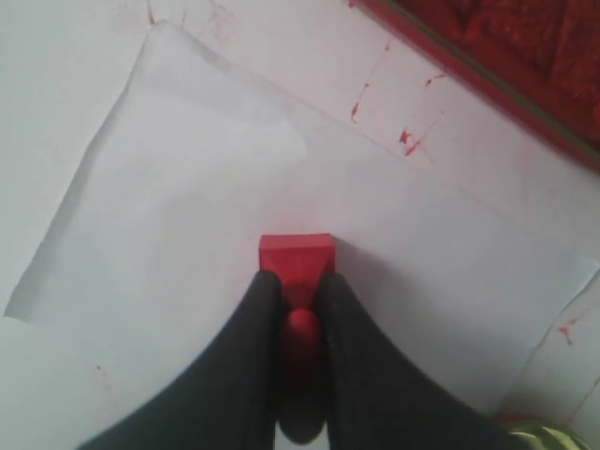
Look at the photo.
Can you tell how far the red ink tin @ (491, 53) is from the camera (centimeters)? Estimated at 11.7 cm.
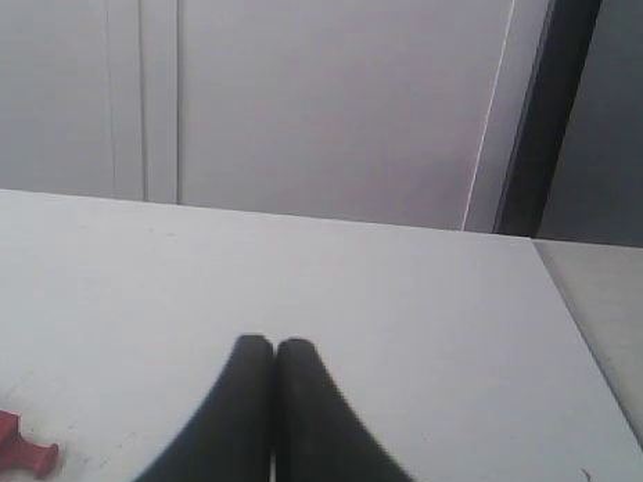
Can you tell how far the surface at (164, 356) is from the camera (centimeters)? Estimated at 59.7 cm.
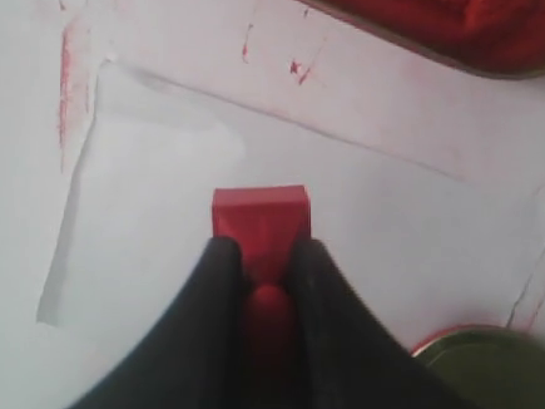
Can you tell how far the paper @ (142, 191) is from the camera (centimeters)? Estimated at 20.3 cm.
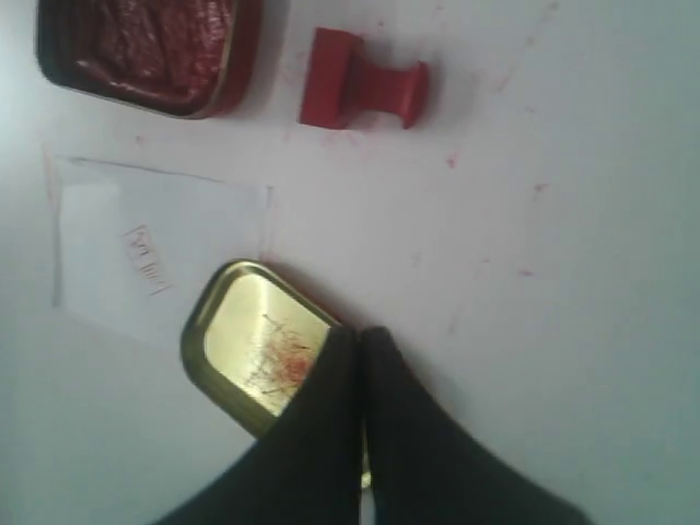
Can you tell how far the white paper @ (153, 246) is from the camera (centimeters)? Estimated at 31.4 cm.
